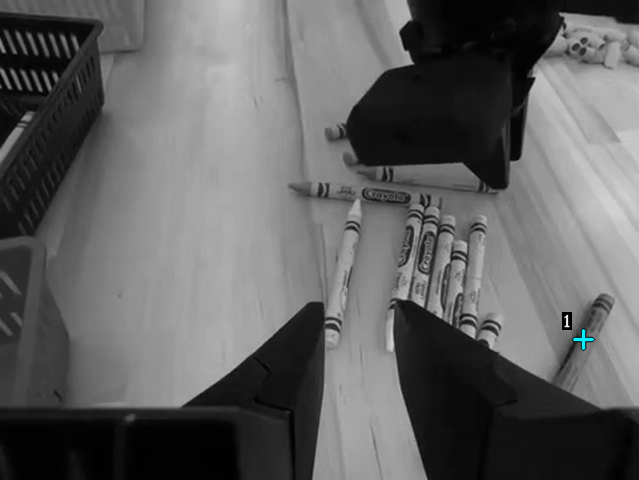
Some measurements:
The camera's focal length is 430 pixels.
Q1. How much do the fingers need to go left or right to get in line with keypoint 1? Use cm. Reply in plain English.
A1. 11.7 cm to the right, roughly.

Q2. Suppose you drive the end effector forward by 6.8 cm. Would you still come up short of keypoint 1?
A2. yes

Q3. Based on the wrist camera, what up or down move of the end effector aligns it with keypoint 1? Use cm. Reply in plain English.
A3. Just 6.3 cm down.

